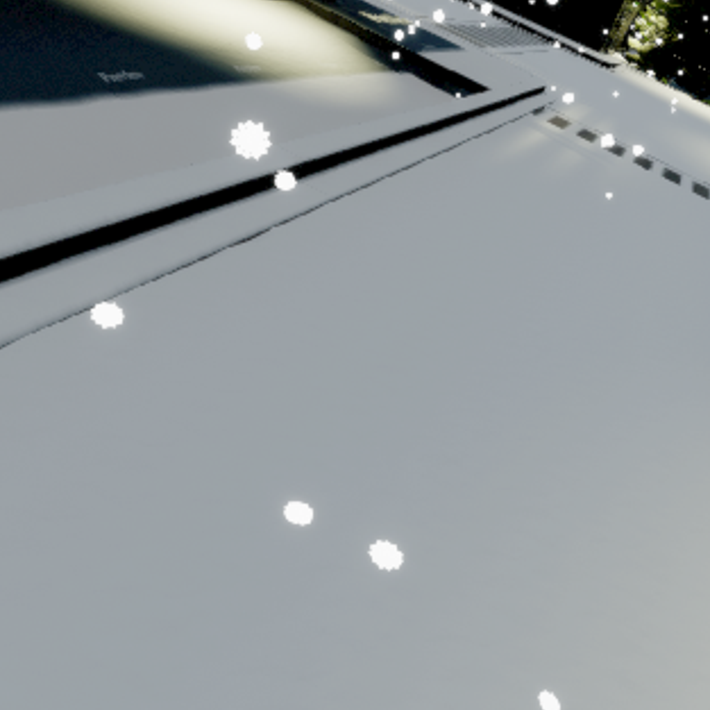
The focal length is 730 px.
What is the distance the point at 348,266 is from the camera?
6260mm

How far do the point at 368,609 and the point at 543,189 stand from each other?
8578mm

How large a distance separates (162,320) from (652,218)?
9348 mm

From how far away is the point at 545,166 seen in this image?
1188 centimetres

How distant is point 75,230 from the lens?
477cm

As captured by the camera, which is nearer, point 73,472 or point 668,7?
point 73,472

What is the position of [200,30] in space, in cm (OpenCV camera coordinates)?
(-221, -481, 1086)

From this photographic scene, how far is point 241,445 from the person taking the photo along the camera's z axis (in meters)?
4.03

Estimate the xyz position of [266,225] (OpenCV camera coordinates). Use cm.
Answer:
(-71, -111, 626)

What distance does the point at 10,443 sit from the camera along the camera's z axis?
3587mm

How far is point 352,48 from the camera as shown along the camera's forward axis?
14.4 meters

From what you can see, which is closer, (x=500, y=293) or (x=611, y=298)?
(x=500, y=293)

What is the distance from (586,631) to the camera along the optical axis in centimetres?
368

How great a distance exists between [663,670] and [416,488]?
62.5 inches

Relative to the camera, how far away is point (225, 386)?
14.5 ft

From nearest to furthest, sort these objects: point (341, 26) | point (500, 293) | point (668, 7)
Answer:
point (500, 293), point (341, 26), point (668, 7)

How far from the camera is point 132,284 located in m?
4.88

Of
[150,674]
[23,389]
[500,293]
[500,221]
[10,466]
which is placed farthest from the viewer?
[500,221]

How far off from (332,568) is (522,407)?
2303 millimetres

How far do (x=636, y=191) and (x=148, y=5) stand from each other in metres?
8.69

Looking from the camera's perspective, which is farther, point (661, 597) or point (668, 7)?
point (668, 7)

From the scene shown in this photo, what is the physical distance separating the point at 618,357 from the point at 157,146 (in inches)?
199

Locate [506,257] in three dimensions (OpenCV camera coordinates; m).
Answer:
(1.69, -1.08, 7.76)
